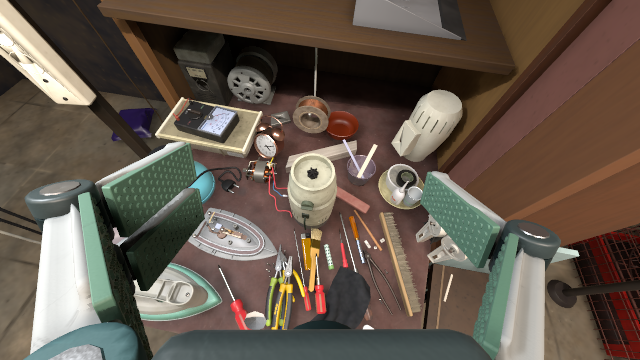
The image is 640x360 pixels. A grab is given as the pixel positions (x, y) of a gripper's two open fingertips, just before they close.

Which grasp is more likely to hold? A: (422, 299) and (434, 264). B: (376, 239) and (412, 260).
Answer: B

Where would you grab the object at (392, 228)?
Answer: [[386, 262], [408, 257]]

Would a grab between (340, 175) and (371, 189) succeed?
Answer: Yes

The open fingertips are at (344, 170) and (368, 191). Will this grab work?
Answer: No

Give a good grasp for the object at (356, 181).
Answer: [[342, 176], [369, 187]]

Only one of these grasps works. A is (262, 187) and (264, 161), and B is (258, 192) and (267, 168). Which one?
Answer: A

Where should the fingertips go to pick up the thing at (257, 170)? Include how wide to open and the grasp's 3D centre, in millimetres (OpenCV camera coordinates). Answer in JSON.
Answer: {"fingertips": [[248, 174], [280, 174]], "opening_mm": 85, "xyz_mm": [-147, -15, 635]}

